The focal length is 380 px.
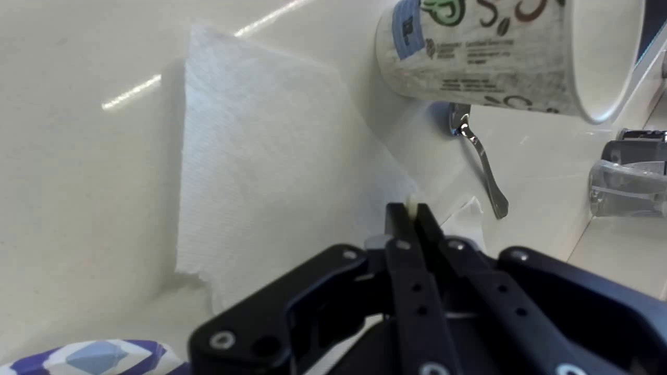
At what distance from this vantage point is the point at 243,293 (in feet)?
0.646

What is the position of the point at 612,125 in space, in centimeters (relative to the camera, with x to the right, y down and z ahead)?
(38.3, -8.9, 53.3)

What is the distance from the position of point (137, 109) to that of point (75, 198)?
0.135ft

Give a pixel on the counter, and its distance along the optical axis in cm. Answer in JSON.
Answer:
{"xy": [94, 183], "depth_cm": 14.7}

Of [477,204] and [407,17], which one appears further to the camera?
[477,204]

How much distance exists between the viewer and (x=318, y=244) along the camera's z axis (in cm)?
22.4

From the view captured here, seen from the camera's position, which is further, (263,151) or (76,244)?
(263,151)

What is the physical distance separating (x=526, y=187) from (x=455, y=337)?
0.348 metres

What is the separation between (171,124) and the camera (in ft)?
0.532

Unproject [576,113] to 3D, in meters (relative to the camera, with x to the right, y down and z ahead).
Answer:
(0.101, -0.032, 0.162)

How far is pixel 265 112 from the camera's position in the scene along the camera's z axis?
0.618 feet

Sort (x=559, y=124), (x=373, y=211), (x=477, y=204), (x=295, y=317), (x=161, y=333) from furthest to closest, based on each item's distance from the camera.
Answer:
(x=559, y=124) > (x=477, y=204) > (x=373, y=211) > (x=161, y=333) > (x=295, y=317)

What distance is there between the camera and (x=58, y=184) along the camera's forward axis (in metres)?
0.140

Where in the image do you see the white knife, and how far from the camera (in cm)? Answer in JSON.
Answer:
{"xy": [412, 205], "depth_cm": 16.2}

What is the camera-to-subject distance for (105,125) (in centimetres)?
14.7

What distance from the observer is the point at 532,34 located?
0.151 metres

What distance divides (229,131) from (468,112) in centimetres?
18.8

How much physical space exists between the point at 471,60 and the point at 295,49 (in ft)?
0.282

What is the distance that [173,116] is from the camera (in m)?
0.162
